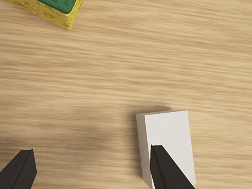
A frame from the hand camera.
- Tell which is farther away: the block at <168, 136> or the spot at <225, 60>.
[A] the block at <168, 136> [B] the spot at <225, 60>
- [B] the spot at <225, 60>
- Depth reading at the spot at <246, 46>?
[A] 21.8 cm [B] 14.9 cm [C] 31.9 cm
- [A] 21.8 cm
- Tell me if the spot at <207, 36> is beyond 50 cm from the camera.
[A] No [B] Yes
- [A] No
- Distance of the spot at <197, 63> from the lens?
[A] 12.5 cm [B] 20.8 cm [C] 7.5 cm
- [B] 20.8 cm
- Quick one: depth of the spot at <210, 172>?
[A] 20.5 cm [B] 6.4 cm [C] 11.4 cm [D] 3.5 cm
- [A] 20.5 cm
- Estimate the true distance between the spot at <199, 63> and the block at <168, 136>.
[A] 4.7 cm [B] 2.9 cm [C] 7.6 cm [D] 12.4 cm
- [C] 7.6 cm
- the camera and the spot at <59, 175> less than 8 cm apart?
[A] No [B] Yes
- [A] No
